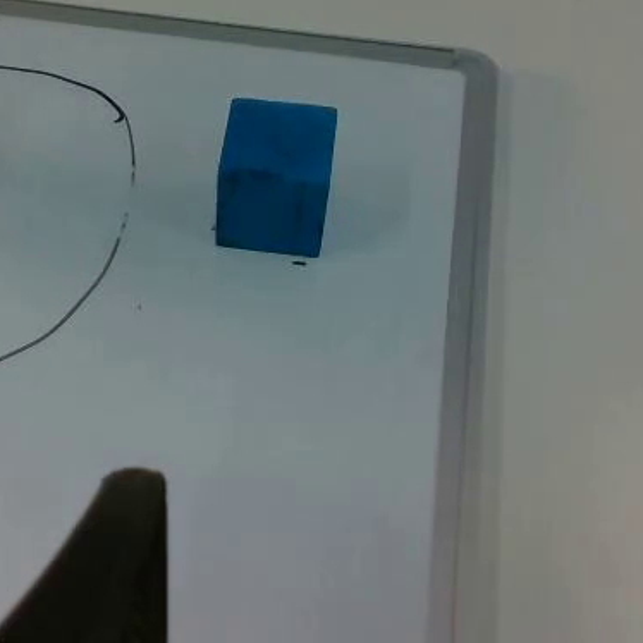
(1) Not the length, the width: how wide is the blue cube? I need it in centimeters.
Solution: 5
